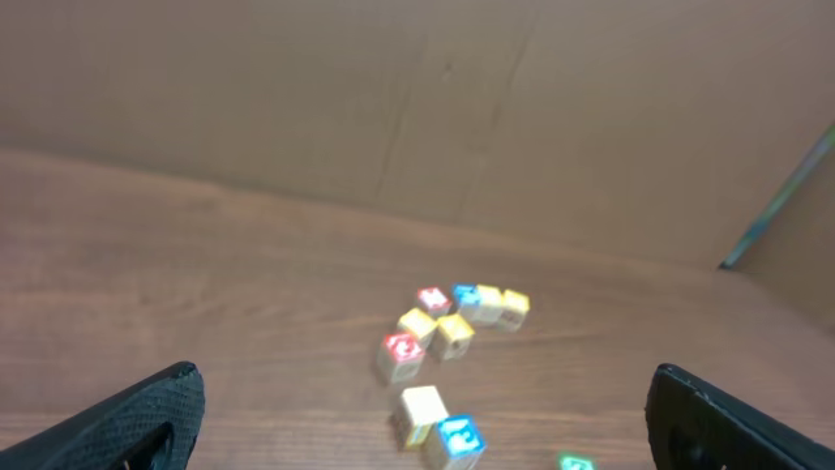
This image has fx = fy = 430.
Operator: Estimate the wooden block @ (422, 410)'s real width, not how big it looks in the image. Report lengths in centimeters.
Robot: 4.2 centimeters.
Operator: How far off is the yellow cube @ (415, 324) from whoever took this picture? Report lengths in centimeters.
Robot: 40.8 centimeters.
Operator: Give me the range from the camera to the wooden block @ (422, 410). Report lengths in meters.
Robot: 0.324 meters.
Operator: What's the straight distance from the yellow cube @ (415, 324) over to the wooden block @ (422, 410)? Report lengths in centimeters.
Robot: 9.7 centimeters.
